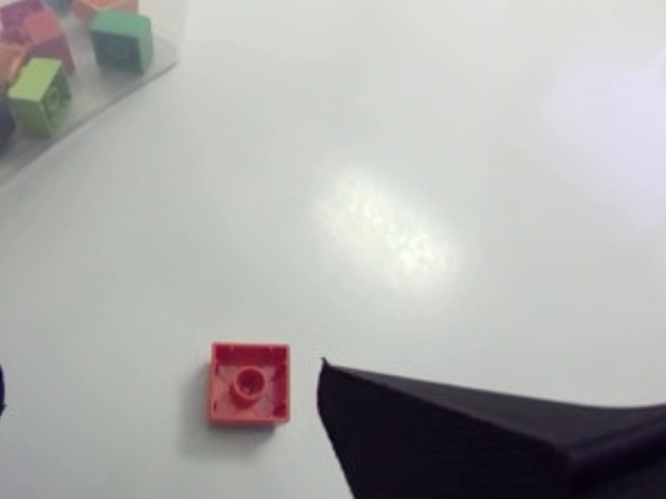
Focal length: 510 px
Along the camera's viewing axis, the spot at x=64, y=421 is 7.4 inches out.
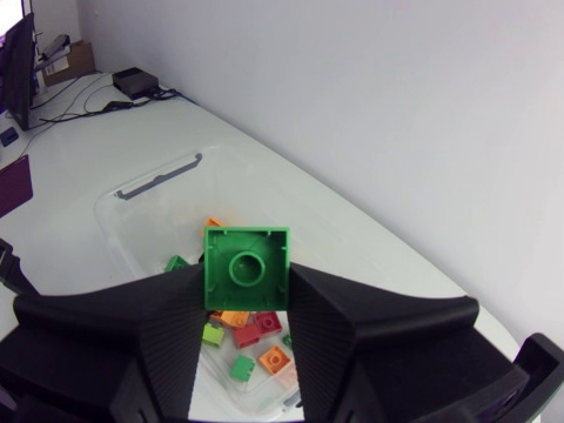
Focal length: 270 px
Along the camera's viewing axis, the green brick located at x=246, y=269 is 4.0 inches out.
